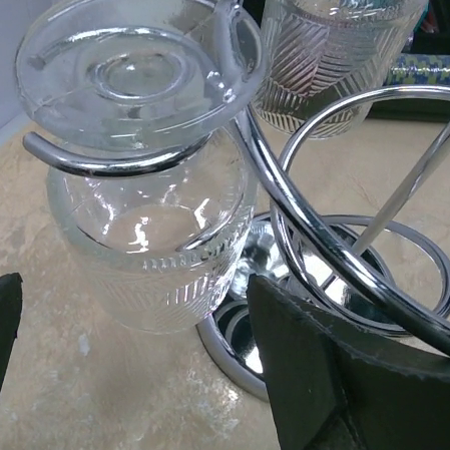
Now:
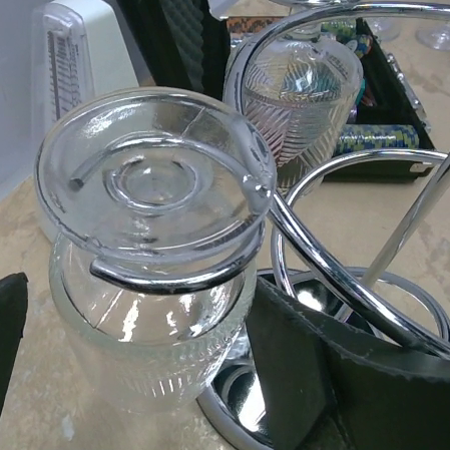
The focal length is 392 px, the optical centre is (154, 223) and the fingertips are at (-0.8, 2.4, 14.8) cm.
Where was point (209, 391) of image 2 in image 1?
[210, 322]
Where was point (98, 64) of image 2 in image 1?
out of view
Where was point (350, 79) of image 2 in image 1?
out of view
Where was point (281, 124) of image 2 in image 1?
[316, 45]
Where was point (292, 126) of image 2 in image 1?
[331, 49]
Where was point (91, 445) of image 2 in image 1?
[105, 361]
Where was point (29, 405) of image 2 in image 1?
[49, 321]
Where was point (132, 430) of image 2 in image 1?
[144, 351]
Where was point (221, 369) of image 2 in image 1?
[226, 307]
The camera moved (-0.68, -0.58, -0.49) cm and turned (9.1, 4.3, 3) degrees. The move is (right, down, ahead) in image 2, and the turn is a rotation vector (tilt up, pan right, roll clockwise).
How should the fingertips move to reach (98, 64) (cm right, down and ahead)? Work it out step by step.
Match in image 1: out of view, so can't triangulate
Depth ≈ 24.3 cm
Right of the camera = (x - centre x) · depth / focal length = (98 - 154) · 24.3 / 392 = -3.5 cm
Down from the camera = (y - centre y) · depth / focal length = (64 - 223) · 24.3 / 392 = -9.9 cm
Offset = (right, down, depth) - fingertips = (-3.5, -9.9, 24.3) - (-0.8, 2.4, 14.8) = (-2.7, -12.3, 9.5) cm
Is that point where the fingertips would close? no
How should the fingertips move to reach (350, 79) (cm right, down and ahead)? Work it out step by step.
Match in image 1: out of view, so can't triangulate
Depth ≈ 18.6 cm
Right of the camera = (x - centre x) · depth / focal length = (350 - 154) · 18.6 / 392 = 9.3 cm
Down from the camera = (y - centre y) · depth / focal length = (79 - 223) · 18.6 / 392 = -6.8 cm
Offset = (right, down, depth) - fingertips = (9.3, -6.8, 18.6) - (-0.8, 2.4, 14.8) = (10.1, -9.2, 3.8) cm
Is that point where the fingertips would close? no
